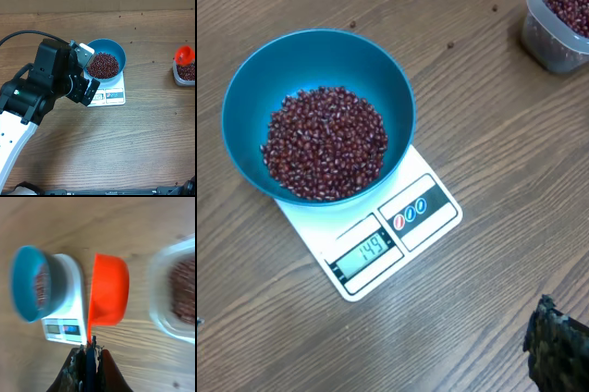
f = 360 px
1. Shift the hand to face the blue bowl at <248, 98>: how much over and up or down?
left: 10.7 cm, up: 1.0 cm
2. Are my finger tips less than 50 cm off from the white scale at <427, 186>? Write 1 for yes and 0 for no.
1
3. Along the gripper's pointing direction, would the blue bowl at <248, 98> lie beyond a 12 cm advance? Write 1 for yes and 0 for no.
1
